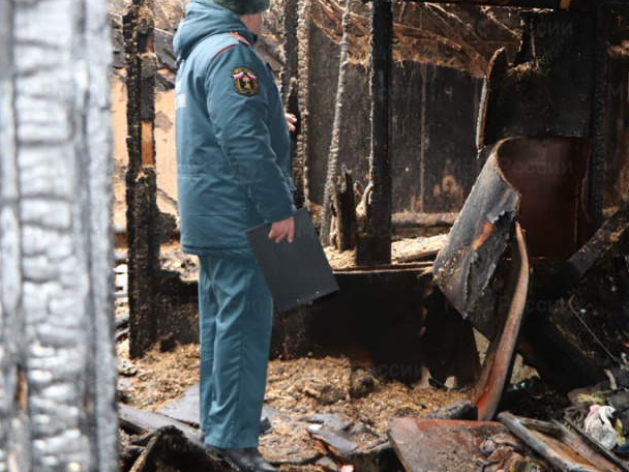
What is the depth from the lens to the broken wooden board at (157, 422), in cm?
300.6
